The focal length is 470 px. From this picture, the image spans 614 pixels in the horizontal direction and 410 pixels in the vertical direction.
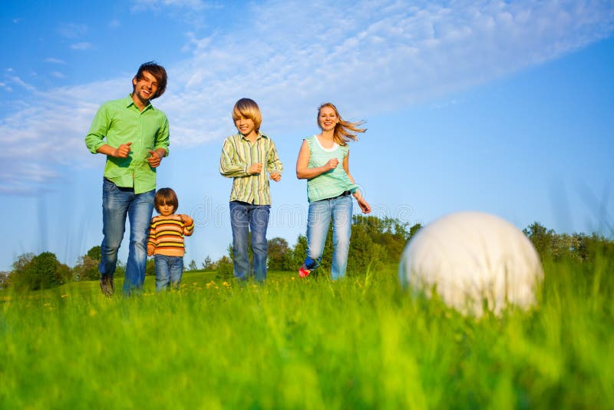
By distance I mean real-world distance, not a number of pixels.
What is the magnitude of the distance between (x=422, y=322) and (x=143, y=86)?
18.4 feet

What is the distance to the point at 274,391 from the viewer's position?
2.31 meters

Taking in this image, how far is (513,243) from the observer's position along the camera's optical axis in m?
3.82

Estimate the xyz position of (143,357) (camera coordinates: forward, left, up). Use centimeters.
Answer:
(309, 107, -99)

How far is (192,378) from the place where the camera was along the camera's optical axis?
2648 millimetres

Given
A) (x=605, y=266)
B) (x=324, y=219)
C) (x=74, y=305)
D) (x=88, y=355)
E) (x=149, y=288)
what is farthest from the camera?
(x=324, y=219)

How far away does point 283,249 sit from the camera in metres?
54.8

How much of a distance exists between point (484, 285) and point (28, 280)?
446 cm

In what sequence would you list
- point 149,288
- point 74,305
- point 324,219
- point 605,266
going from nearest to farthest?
point 605,266
point 74,305
point 149,288
point 324,219

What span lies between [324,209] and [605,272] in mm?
3843

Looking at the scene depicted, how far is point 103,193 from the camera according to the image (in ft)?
22.8

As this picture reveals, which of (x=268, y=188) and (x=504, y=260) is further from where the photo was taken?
(x=268, y=188)

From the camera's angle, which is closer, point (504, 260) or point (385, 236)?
point (504, 260)

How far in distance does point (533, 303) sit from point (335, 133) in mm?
4768

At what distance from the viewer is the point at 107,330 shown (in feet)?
13.1

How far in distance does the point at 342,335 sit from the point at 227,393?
831 millimetres

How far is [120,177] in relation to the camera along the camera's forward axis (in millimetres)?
6883

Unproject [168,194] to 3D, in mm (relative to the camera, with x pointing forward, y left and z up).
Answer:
(8477, 2475, 185)

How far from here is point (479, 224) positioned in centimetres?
395

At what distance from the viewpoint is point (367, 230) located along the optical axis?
39.6m

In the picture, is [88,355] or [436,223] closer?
[88,355]

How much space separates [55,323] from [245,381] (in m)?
2.88

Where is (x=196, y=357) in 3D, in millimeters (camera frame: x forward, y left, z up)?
(2947, 684, -946)
